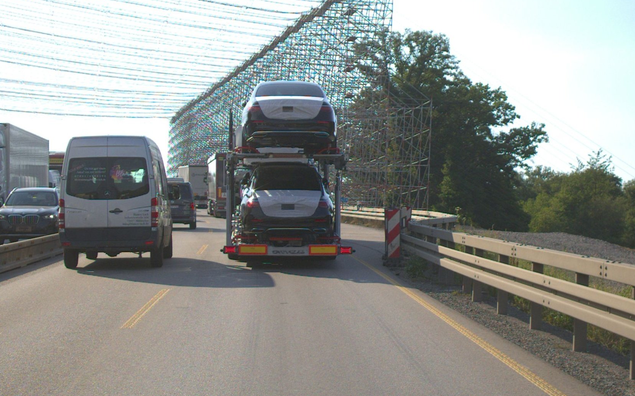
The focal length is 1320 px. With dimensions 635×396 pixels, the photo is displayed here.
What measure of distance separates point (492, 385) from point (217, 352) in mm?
3169

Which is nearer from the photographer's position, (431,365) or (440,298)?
(431,365)

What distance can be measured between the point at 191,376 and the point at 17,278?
12.9 meters

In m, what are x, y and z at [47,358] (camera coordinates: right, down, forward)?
(-2.49, 1.47, 12.13)

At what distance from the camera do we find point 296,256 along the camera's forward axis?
27287 millimetres

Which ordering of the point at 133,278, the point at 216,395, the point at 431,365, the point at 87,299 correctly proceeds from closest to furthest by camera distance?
the point at 216,395, the point at 431,365, the point at 87,299, the point at 133,278

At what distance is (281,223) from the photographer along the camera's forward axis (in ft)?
82.8

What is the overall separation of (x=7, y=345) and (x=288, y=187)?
12.7 m

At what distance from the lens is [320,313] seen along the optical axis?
16.7 metres

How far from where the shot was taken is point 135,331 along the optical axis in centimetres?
1443

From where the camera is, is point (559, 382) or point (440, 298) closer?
point (559, 382)

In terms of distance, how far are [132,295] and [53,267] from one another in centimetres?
778

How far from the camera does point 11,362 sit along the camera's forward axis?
11.8m

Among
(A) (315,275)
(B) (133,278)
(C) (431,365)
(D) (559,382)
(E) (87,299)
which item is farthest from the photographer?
(A) (315,275)

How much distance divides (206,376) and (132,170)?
14.4 m

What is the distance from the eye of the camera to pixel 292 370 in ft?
37.4

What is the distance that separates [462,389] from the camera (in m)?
10.3

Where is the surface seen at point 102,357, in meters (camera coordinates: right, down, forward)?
(-1.98, 1.47, 12.14)

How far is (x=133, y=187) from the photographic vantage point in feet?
82.0

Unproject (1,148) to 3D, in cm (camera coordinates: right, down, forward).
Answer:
(-1088, -169, 4535)

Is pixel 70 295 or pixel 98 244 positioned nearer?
pixel 70 295

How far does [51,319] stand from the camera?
1582 cm

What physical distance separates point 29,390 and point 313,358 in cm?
293
